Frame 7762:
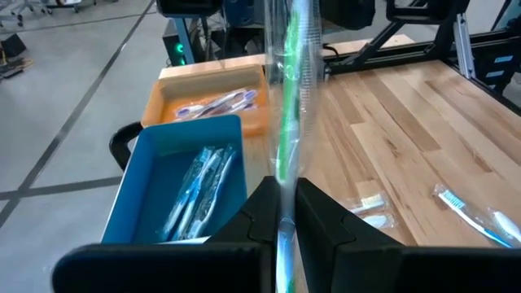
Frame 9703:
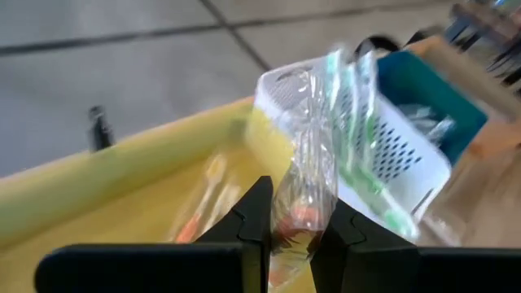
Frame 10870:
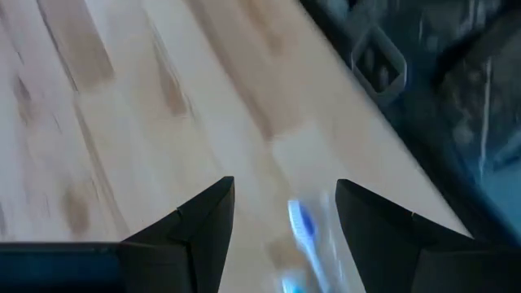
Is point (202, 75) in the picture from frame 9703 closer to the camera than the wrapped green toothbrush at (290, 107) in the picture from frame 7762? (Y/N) N
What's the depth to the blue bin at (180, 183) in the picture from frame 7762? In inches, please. 18.1
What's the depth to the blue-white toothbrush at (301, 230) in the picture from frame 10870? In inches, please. 7.8
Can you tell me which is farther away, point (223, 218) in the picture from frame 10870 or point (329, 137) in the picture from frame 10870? point (329, 137) in the picture from frame 10870
